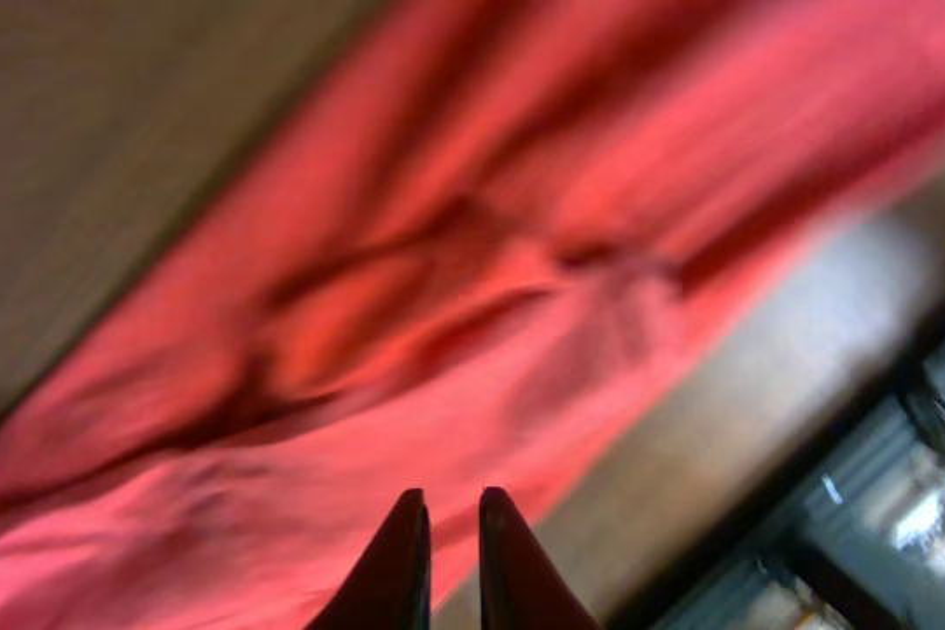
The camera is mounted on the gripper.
(1) pointing line of jaws within 1 in of the fabric at (557, 172)
(yes/no)
Solution: No
(2) Project the fingertip-to-fabric at (557, 172) vector onto the approach axis: how long is it, in inches? Number only.
Solution: 5.7
